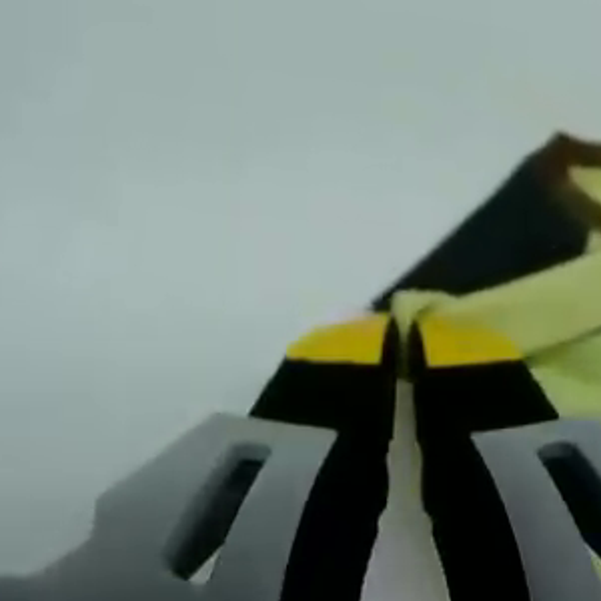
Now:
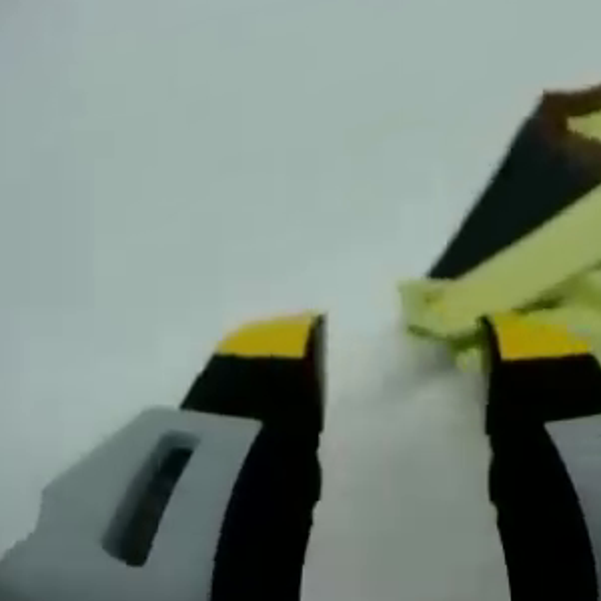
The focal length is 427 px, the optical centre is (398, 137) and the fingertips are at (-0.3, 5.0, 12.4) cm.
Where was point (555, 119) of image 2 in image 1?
[560, 161]
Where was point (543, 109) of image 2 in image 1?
[552, 147]
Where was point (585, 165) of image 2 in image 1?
[575, 218]
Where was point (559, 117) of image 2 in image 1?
[564, 160]
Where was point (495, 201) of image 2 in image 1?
[484, 225]
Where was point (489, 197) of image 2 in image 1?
[480, 217]
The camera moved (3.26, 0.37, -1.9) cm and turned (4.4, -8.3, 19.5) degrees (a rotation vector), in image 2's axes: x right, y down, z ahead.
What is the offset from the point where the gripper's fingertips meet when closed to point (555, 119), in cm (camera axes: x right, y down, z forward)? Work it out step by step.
Same point in image 1: (560, 161)
Lens distortion: small
Corrected for the turn = (560, 161) rotated by (-4.4, 8.3, -19.5) degrees = (639, 126)
Disparity in x = 639 − 555 = 84 px
Pixels from centre = 639 − 398 = 241 px
Depth = (focal length × move right − pixels from centre × move ahead) ÷ disparity = (427 × 3.26 − 241 × (-1.9)) ÷ 84 = (1392.02 − (-457.9)) ÷ 84 = 1849.92 ÷ 84 = 22.0 cm
Right of the camera ≈ 8.5 cm
Down from the camera ≈ -1.0 cm
From the fingertips = (right, down, depth) − fingertips = (8.5, -1.0, 22.0) − (-0.3, 5.0, 12.4) = (8.8, -6.0, 9.6) cm
If I closed now, would that point be between the fingertips? no
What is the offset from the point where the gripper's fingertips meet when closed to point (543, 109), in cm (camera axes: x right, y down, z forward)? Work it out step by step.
Same point in image 1: (552, 147)
Lens distortion: small
Corrected for the turn = (552, 147) rotated by (-4.4, 8.3, -19.5) degrees = (625, 115)
Disparity in x = 625 − 543 = 82 px
Pixels from centre = 625 − 398 = 227 px
Depth = (focal length × move right − pixels from centre × move ahead) ÷ disparity = (427 × 3.26 − 227 × (-1.9)) ÷ 82 = (1392.02 − (-431.3)) ÷ 82 = 1823.32 ÷ 82 = 22.2 cm
Right of the camera ≈ 7.9 cm
Down from the camera ≈ -1.5 cm
From the fingertips = (right, down, depth) − fingertips = (7.9, -1.5, 22.2) − (-0.3, 5.0, 12.4) = (8.2, -6.5, 9.8) cm
If I closed now, would that point be between the fingertips? no
